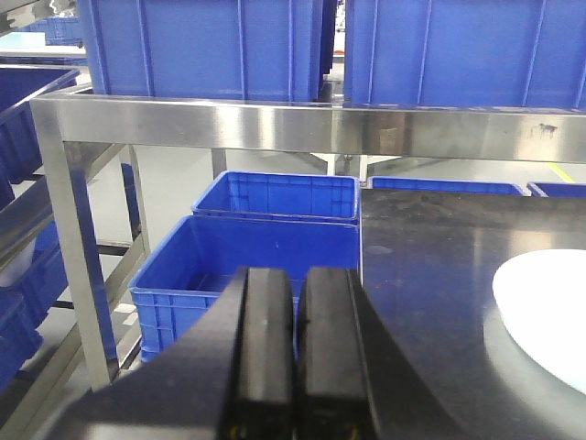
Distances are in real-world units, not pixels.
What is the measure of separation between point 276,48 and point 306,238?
62.9 cm

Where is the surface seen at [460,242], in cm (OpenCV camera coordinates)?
(17.5, 4.1, 44.1)

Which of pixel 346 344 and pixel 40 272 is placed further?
pixel 40 272

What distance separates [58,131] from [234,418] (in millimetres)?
636

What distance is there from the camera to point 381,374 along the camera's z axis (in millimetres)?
75

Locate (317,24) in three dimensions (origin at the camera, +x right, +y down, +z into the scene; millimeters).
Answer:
(47, -227, 583)

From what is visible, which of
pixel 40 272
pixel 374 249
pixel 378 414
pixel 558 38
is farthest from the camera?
pixel 40 272

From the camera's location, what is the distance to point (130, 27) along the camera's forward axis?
0.593 m

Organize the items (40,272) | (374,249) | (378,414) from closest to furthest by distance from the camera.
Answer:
(378,414)
(374,249)
(40,272)

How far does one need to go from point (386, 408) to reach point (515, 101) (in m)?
0.607

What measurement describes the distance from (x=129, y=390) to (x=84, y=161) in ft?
2.208

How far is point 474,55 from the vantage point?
56.8cm

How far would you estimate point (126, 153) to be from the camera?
1.391 metres

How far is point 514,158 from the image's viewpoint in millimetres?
561

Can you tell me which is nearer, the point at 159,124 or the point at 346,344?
the point at 346,344

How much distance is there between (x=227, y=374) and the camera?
0.229 ft

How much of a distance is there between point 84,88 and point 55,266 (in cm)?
88.5

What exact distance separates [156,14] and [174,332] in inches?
21.92

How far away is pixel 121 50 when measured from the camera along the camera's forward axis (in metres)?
0.607

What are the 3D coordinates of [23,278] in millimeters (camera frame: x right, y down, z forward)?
(-699, 212, 1233)

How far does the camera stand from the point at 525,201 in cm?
52.8

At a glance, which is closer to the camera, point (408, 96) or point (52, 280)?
point (408, 96)

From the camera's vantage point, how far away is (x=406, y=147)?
1.872 feet
